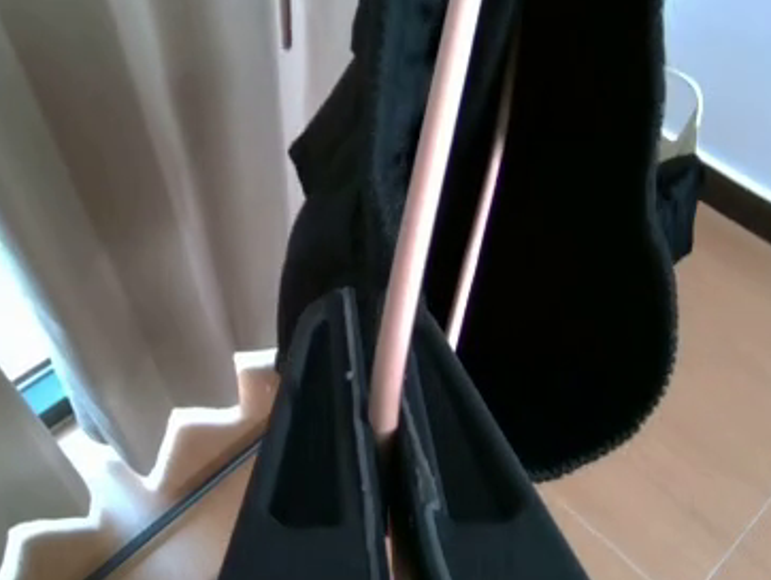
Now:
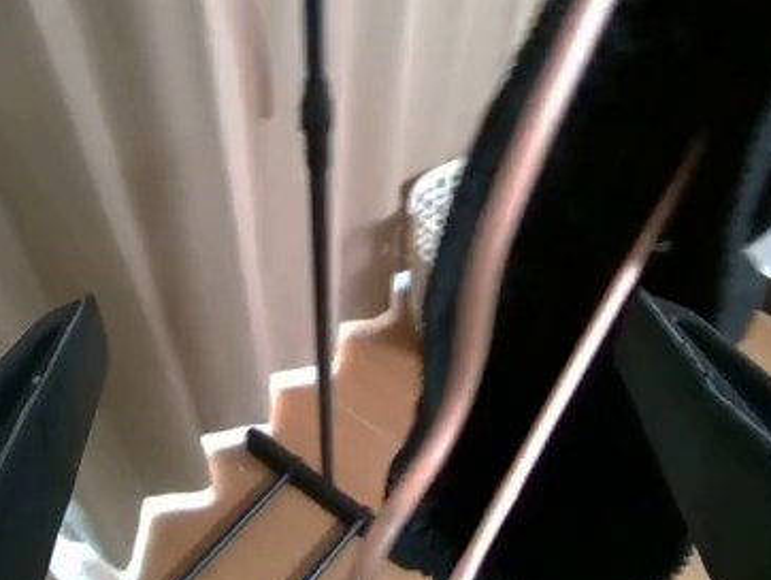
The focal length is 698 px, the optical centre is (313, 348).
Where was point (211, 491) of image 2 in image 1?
[238, 409]
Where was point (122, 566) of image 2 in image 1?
[145, 471]
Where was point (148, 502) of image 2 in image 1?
[175, 413]
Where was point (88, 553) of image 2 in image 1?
[112, 455]
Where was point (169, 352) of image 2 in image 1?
[204, 269]
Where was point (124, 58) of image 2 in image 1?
out of view
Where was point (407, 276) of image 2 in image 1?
hidden
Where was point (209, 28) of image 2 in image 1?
out of view
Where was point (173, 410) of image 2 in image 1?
[204, 326]
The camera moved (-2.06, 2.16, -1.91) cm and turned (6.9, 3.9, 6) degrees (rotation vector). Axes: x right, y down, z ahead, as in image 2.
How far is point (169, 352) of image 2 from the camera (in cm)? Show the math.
Match in image 1: (204, 269)
Lens distortion: small
With the camera's turn undone = (204, 269) rotated by (-6.9, -3.9, -6) degrees = (152, 367)
Shift in x = 152 − 169 = -17 px
Pixels from centre = 152 − 313 = -161 px
Depth = (focal length × move right − pixels from centre × move ahead) ÷ shift = (698 × (-2.06) − (-161) × (-1.91)) ÷ (-17) = (-1437.88 − 307.51) ÷ (-17) = -1745.39 ÷ (-17) = 102.7 cm
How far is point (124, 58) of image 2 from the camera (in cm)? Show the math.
Match in image 1: out of view, so can't triangulate
Estimated depth ≈ 69.0 cm
